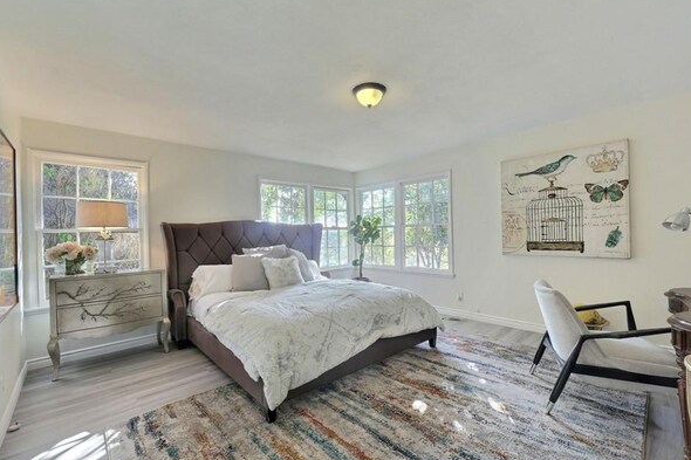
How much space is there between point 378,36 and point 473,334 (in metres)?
3.34

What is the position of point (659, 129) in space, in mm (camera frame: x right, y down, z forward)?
(3031, -968, 3056)

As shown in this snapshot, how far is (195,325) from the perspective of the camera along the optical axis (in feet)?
10.7

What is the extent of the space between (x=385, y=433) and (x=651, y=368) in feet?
5.59

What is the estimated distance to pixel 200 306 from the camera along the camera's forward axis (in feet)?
10.6

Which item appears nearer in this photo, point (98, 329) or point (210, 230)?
point (98, 329)

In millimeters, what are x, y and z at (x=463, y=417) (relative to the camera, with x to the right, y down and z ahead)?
(805, 1283, 2139)

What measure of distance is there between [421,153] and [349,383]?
11.6 ft

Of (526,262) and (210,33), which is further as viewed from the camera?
(526,262)

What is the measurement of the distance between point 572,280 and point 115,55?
4745mm

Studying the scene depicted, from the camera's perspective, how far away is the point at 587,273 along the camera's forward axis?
3.50 m

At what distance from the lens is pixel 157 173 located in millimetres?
3885

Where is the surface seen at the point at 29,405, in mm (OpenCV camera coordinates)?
(-2391, 1333, 2385)

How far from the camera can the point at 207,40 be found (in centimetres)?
204

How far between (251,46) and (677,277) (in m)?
4.19

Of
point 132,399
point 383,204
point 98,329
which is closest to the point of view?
point 132,399

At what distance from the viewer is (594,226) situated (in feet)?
11.2

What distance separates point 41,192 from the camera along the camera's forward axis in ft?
10.5

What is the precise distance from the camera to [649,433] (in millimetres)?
1917

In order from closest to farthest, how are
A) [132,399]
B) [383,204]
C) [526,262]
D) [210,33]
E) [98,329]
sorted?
[210,33] → [132,399] → [98,329] → [526,262] → [383,204]

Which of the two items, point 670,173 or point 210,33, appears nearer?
point 210,33

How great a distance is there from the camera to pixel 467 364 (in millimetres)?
2958

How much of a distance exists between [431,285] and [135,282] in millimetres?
3913
